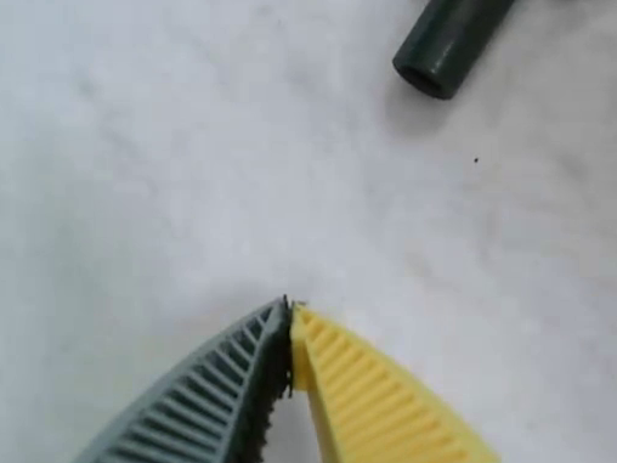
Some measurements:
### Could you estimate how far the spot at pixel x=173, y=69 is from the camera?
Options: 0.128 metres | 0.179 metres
0.179 metres

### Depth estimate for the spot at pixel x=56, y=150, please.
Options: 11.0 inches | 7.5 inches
7.5 inches

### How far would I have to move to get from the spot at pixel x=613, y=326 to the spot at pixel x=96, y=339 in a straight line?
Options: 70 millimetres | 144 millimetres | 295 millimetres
144 millimetres

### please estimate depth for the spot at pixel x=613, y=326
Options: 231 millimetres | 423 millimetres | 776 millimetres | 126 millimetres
126 millimetres

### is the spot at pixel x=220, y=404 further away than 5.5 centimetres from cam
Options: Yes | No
Yes

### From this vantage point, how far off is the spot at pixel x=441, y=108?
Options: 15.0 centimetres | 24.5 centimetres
15.0 centimetres

